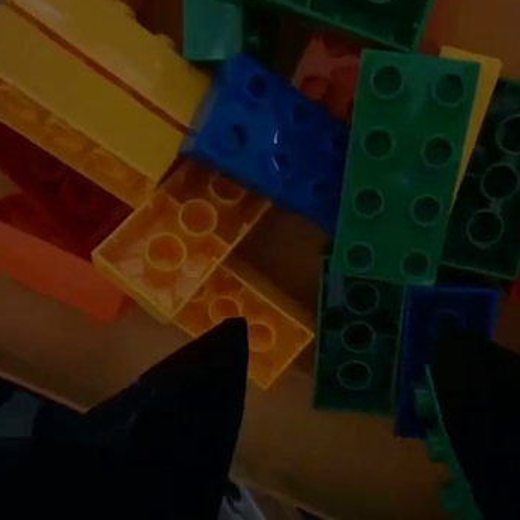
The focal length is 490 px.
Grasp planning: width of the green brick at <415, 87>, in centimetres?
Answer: 3.0 cm
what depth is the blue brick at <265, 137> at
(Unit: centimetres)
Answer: 14.6 cm
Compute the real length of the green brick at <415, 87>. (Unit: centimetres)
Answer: 6.3 cm
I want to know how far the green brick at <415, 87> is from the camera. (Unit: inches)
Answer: 5.1 in
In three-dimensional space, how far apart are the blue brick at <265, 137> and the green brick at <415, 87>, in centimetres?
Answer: 4.5 cm
